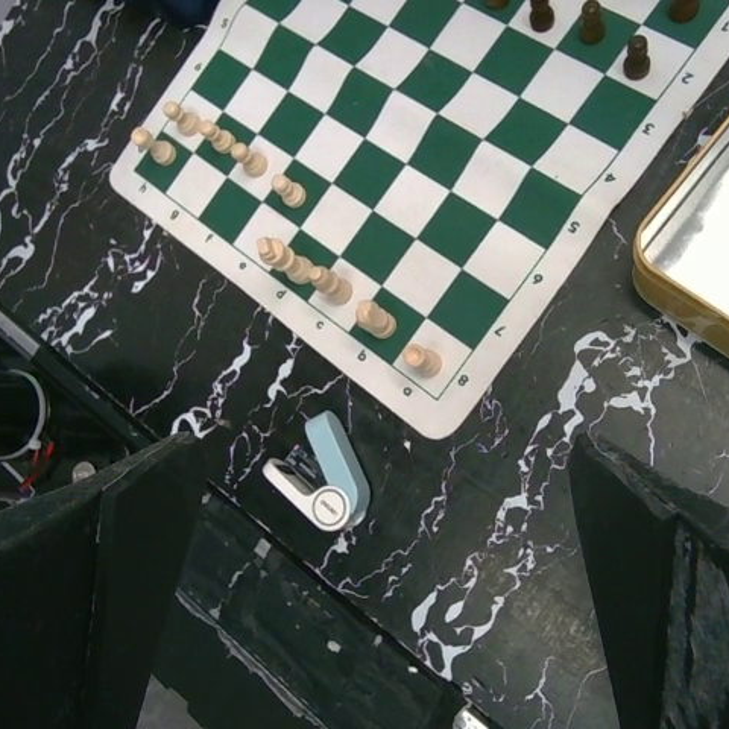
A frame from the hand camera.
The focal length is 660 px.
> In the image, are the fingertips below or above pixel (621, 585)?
Above.
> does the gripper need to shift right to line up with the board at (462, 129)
yes
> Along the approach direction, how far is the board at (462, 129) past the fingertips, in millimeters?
304 mm forward.
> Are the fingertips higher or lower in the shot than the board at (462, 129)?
Lower.
